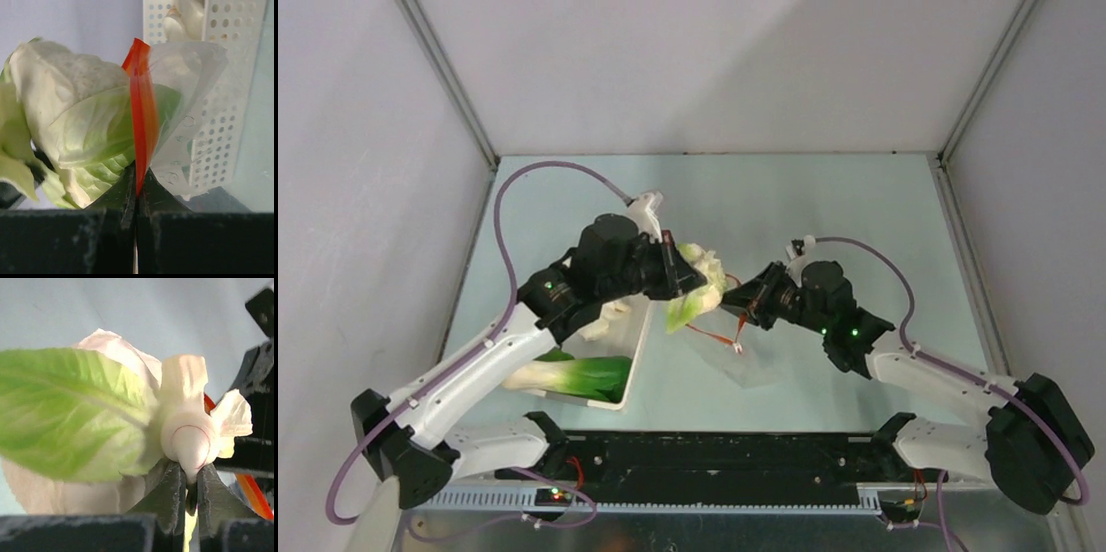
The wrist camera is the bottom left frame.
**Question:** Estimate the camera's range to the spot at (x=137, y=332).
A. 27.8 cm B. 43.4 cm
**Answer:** B. 43.4 cm

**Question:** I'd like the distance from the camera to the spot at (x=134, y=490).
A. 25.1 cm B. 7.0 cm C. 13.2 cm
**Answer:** C. 13.2 cm

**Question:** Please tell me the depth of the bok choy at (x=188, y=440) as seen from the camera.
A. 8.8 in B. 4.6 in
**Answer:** B. 4.6 in

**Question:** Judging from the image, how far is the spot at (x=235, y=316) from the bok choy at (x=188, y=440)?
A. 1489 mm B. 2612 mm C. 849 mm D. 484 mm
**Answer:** D. 484 mm

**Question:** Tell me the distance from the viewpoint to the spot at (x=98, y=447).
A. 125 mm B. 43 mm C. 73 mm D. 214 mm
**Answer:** A. 125 mm

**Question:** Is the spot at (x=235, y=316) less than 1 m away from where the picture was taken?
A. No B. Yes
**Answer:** B. Yes

